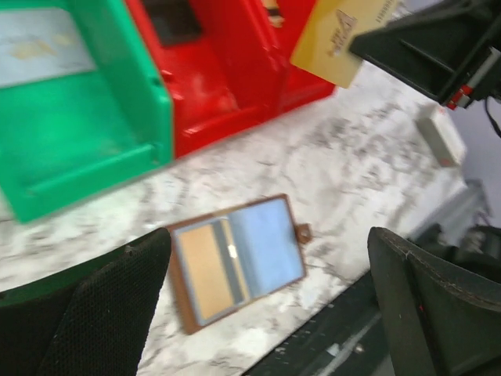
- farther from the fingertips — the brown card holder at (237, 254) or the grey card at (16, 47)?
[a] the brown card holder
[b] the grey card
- [b]
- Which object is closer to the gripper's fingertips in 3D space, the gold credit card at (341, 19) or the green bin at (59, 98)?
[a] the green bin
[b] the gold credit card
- [b]
